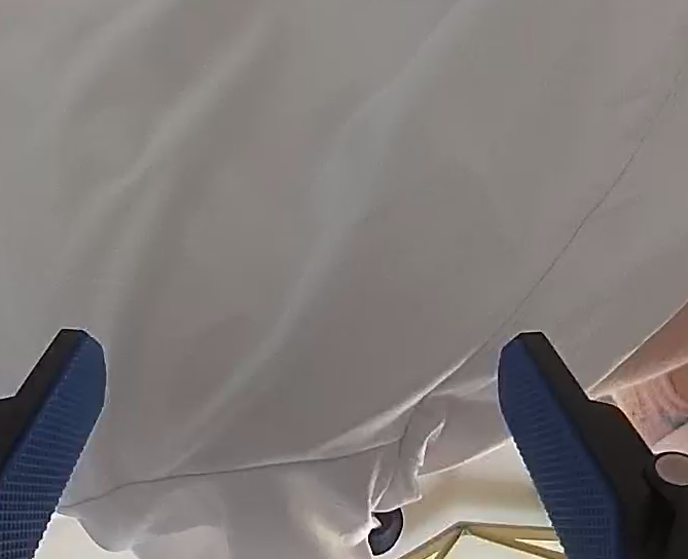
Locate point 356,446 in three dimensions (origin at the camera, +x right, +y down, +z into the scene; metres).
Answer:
(0.004, 0.043, 0.160)

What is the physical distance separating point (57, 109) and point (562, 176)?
0.484ft

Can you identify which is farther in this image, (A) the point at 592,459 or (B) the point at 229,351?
(B) the point at 229,351

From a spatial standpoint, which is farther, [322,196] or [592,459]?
[322,196]

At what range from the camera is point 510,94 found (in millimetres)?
162

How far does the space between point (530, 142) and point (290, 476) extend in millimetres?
106

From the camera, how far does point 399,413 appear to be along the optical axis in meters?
0.159

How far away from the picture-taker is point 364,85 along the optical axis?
0.586ft

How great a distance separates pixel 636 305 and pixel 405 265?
0.224ft

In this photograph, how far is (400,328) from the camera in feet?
0.519

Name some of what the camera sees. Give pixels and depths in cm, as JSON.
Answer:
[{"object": "large white shirt", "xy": [309, 42], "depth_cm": 18.4}]

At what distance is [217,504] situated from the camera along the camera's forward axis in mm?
157

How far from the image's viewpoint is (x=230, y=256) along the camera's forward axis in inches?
6.63

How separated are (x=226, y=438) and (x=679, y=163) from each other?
145 millimetres

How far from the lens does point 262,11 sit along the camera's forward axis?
18.3 centimetres

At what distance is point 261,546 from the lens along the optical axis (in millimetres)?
163

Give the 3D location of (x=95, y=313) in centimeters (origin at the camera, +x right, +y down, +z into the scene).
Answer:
(-6.7, 1.1, 16.5)
